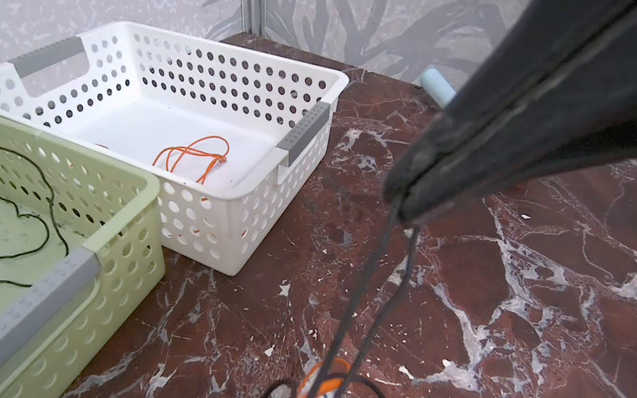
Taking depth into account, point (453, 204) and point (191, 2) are 68 cm apart.
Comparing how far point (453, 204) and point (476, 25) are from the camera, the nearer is point (453, 204).
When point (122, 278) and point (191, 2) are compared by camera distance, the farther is point (191, 2).
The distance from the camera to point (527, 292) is 30 cm.
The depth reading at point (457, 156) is 7 cm.
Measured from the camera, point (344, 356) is 24 cm away.
